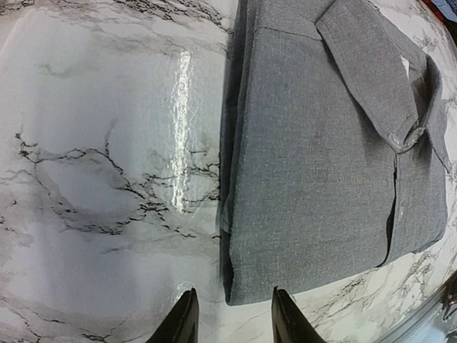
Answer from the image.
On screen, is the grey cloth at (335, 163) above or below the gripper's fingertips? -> above
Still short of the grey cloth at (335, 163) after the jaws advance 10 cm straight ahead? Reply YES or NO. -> NO
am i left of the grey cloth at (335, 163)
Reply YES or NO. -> YES
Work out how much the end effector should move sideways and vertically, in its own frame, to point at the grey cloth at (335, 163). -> right by 6.1 cm, up by 3.7 cm
